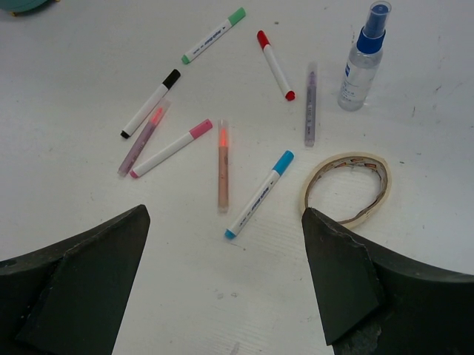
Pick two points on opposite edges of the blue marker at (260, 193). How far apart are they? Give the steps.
Real size ≈ 12.2 cm
Endpoints: (228, 237), (291, 152)
Apparent size = √((291 − 228)² + (237 − 152)²) = 106 px
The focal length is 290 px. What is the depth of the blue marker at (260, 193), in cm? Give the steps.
Depth = focal length × real size ÷ apparent size = 290 × 12.2 ÷ 106 = 33.4 cm
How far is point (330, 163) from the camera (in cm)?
32.3
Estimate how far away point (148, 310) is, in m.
0.314
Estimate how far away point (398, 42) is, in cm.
37.7
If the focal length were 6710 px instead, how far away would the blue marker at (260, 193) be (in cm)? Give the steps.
Depth = focal length × real size ÷ apparent size = 6710 × 12.2 ÷ 106 = 772.3 cm
